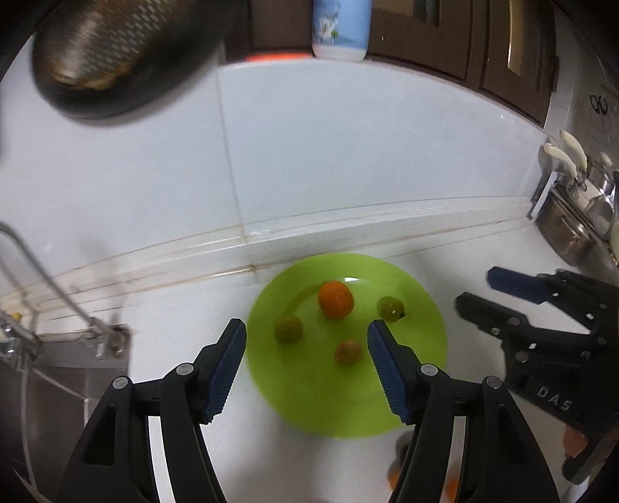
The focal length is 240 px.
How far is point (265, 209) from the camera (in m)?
0.27
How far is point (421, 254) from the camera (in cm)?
33.8
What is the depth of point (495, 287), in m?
0.14
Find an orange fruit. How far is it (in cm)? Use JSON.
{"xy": [335, 299], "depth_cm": 23.9}
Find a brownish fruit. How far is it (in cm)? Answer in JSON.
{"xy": [348, 351], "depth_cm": 21.5}
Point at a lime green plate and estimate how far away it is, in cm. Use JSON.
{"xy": [422, 338], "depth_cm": 23.4}
